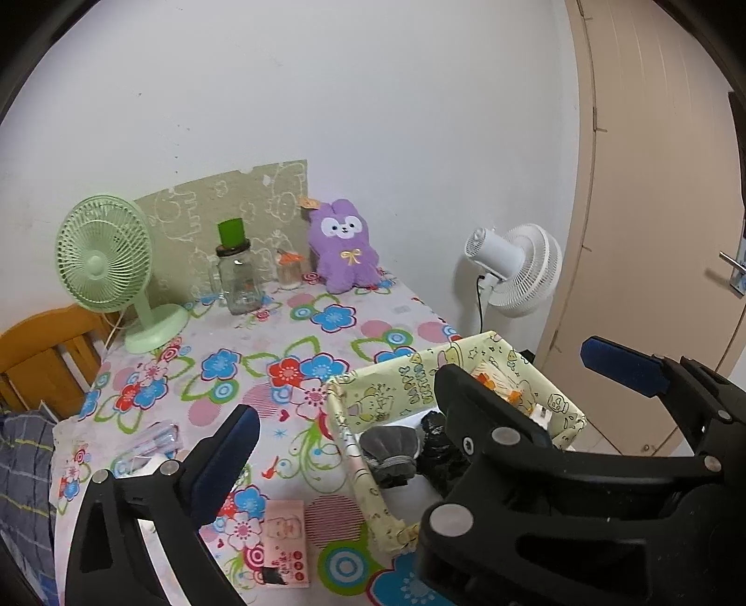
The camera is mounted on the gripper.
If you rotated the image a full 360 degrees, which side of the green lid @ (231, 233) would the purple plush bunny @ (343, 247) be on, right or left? Right.
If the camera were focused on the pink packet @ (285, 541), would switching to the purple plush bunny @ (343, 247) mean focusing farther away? Yes.
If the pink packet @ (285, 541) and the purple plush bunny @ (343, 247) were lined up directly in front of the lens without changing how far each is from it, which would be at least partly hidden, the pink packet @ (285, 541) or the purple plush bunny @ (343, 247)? The purple plush bunny.
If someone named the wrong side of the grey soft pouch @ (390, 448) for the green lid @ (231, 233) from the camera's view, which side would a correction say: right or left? Left.
